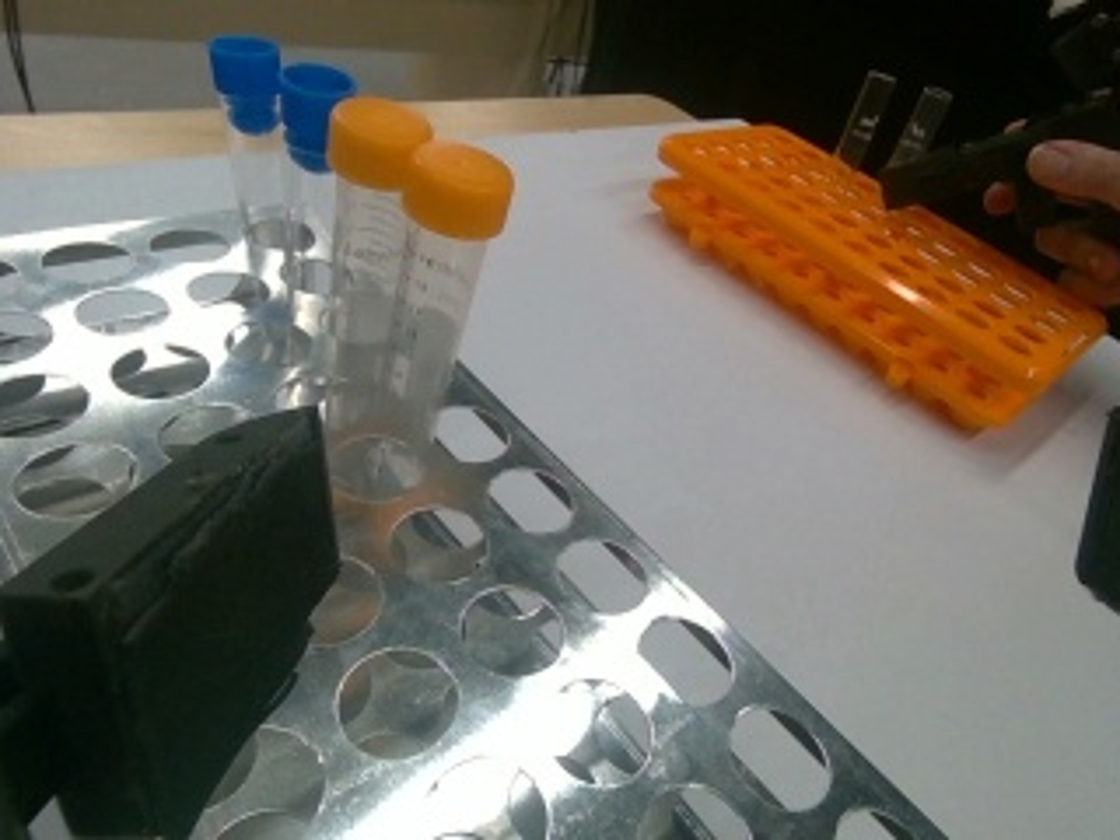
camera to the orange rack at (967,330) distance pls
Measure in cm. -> Maybe 34.7 centimetres.
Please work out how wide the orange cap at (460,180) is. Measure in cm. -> Around 2.0 centimetres across.
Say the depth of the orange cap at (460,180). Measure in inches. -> About 5.7 inches.
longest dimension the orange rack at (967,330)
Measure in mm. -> Best guess, 239 millimetres.
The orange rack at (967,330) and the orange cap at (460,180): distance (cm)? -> approx 27.7 centimetres
